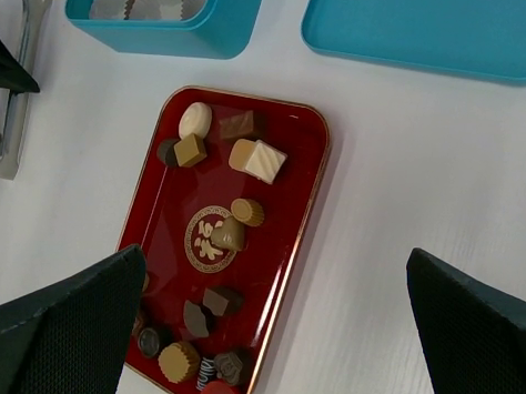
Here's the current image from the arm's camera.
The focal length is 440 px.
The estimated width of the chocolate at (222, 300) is 2.8 cm.
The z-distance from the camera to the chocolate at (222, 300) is 31.9 cm.
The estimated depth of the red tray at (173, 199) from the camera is 38.2 cm.
